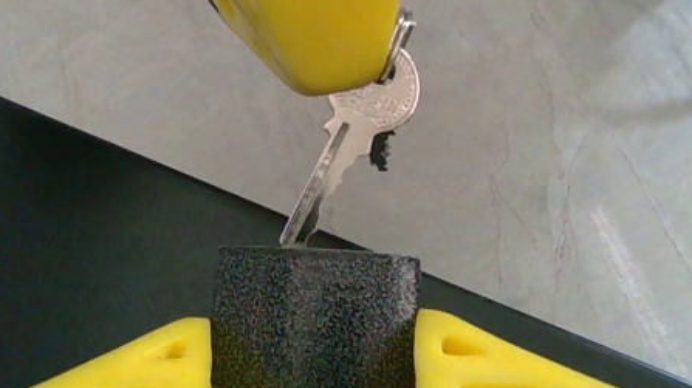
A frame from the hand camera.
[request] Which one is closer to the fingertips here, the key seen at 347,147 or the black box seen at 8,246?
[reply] key
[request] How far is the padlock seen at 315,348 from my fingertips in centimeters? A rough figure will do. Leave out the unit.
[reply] 1
